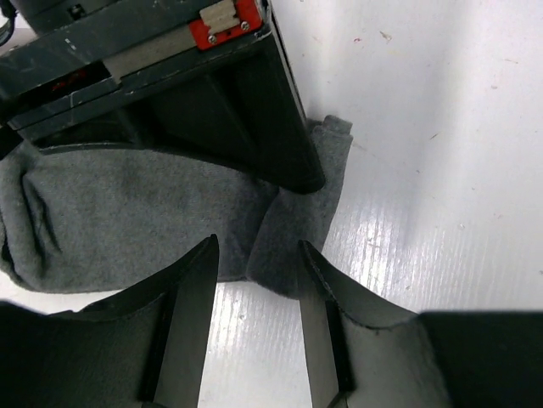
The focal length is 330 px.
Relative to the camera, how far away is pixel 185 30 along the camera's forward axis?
92 mm

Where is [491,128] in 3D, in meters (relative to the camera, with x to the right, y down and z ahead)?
(0.116, -0.041, 0.173)

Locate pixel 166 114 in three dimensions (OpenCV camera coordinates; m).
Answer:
(-0.040, -0.035, 0.127)

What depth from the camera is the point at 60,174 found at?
18.6 centimetres

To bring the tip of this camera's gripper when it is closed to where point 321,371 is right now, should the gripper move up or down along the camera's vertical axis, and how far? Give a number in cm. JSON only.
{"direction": "down", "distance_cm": 2.2}

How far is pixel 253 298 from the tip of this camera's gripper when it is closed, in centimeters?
5.2

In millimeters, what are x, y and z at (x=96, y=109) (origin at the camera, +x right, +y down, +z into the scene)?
(-59, -33, 112)

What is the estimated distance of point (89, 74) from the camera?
108mm

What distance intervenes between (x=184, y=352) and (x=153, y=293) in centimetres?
2.3

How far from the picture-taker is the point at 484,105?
6.78 inches

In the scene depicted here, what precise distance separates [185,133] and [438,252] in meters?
0.144

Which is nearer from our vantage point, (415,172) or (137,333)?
(137,333)

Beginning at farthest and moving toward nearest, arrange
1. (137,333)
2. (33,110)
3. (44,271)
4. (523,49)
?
1. (44,271)
2. (523,49)
3. (33,110)
4. (137,333)

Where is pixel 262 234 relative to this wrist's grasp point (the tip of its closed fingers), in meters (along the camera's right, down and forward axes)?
(0.002, -0.003, 0.025)

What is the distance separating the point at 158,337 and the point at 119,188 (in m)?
0.136

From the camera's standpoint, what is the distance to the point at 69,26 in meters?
0.089

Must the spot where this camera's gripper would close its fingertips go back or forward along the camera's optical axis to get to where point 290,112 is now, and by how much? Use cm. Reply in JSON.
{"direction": "back", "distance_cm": 2.2}

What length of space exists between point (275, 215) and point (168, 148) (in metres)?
0.064

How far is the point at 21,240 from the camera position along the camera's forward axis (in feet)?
0.605

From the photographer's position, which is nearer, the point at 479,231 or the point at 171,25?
the point at 171,25

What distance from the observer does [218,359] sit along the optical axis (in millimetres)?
192

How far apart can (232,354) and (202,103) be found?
0.463ft

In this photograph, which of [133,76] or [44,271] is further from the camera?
[44,271]

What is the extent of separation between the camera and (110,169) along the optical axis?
18.6cm

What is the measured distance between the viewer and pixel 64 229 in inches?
7.45

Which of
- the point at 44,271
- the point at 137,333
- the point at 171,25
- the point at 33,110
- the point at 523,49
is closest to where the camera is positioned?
the point at 137,333

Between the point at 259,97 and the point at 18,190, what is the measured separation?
0.506ft
